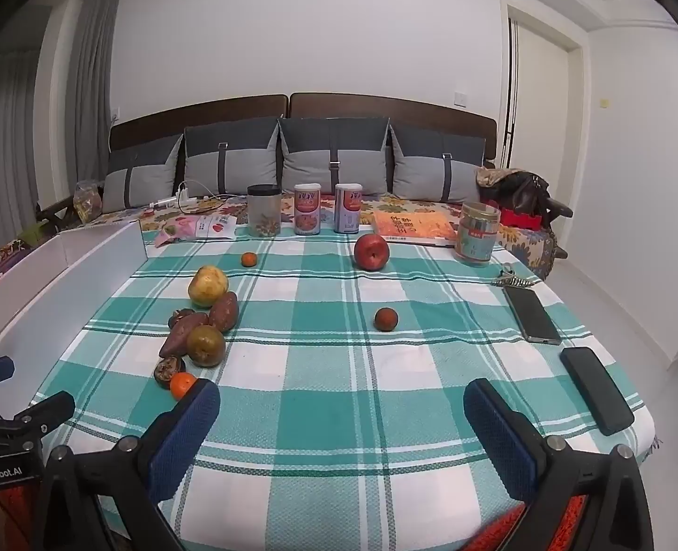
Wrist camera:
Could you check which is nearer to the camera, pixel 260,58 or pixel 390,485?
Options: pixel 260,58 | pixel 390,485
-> pixel 390,485
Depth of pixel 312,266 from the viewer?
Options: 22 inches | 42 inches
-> 22 inches
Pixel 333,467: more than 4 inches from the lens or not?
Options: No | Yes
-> Yes
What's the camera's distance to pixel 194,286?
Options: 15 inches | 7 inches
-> 15 inches
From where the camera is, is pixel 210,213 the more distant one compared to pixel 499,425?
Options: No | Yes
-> Yes
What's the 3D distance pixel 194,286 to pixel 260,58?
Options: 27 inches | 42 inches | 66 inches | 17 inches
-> 66 inches
